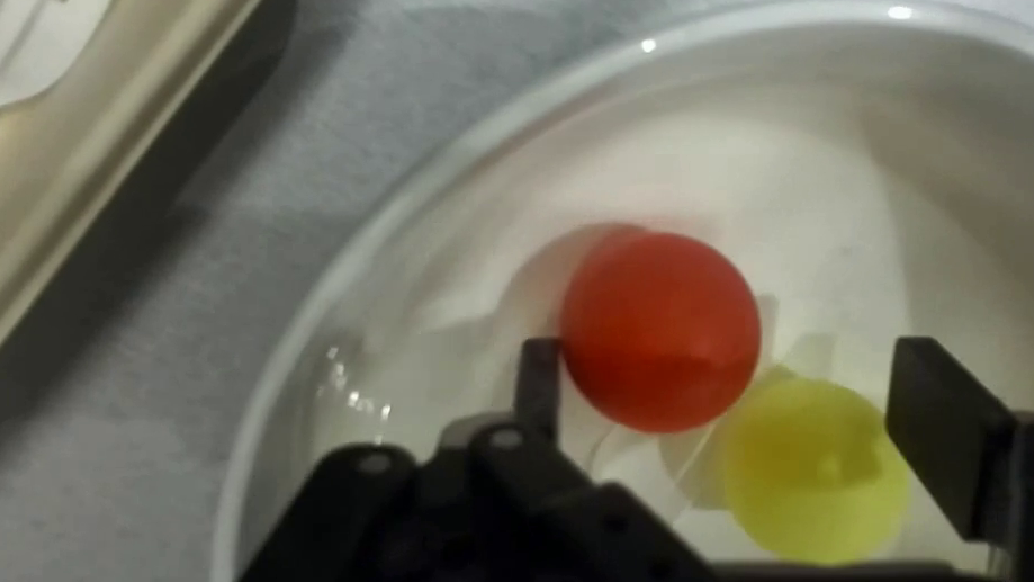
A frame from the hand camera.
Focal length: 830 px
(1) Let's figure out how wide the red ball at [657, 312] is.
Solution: about 3.9cm
